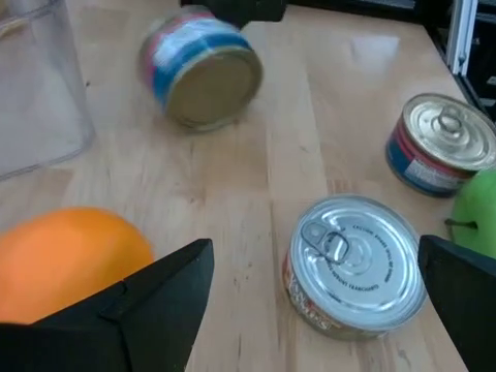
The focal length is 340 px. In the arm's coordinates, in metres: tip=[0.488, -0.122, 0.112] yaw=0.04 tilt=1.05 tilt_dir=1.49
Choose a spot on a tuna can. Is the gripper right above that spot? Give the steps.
Tuna can: pixel (353, 283)
Where the gripper would land: (264, 340)
Offset right in the picture ≈ 0.045 m
Offset up in the picture ≈ 0.023 m
Picture right, in the arm's axes = (cos(yaw), sin(yaw)) = (cos(0.04), sin(0.04)) = (0.999, 0.040)
Picture up, in the arm's axes = (-sin(yaw), cos(yaw)) = (-0.040, 0.999)
Move = offset right × picture right + offset up × picture up = 0.045 × (0.999, 0.040) + 0.023 × (-0.040, 0.999) = (0.044, 0.025) m
New position = tip + move = (0.488, -0.122) + (0.044, 0.025) = (0.532, -0.097) m
Length of the move = √(0.044² + 0.025²) = 0.051 m
Lined up (within 0.02 m)? 0.051 ≥ 0.02, so no
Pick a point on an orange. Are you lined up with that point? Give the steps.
Orange: pixel (55, 259)
Where the gripper would land: (264, 340)
Offset right in the picture ≈ -0.096 m
Offset up in the picture ≈ 0.009 m
Picture right, in the arm's axes = (cos(yaw), sin(yaw)) = (cos(0.04), sin(0.04)) = (0.999, 0.040)
Picture up, in the arm's axes = (-sin(yaw), cos(yaw)) = (-0.040, 0.999)
Move = offset right × picture right + offset up × picture up = -0.096 × (0.999, 0.040) + 0.009 × (-0.040, 0.999) = (-0.096, 0.005) m
New position = tip + move = (0.488, -0.122) + (-0.096, 0.005) = (0.392, -0.117) m
Length of the move = √((-0.096)² + 0.005²) = 0.096 m
Lined up (within 0.02 m)? 0.096 ≥ 0.02, so no
